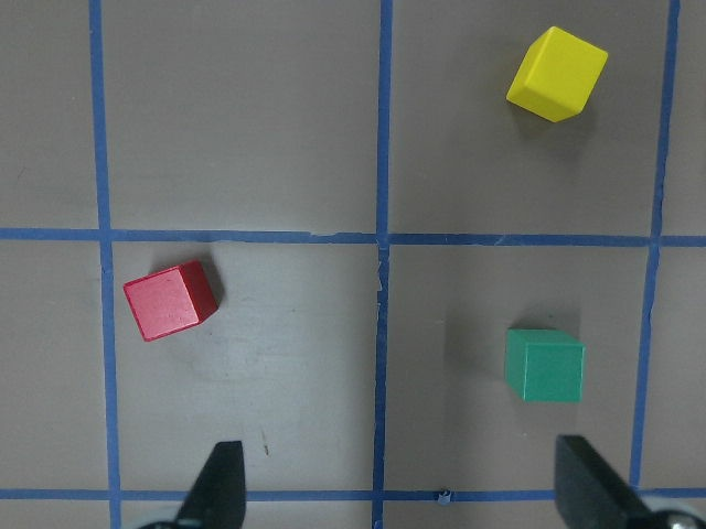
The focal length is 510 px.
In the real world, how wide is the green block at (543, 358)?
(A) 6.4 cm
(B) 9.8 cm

A

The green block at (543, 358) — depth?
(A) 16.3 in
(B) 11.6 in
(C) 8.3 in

A

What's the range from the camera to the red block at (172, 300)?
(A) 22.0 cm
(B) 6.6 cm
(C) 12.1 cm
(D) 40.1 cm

D

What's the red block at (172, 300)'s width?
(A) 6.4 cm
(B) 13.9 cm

A

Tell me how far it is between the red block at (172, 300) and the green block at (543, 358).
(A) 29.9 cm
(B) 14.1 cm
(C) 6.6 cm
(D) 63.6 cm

A

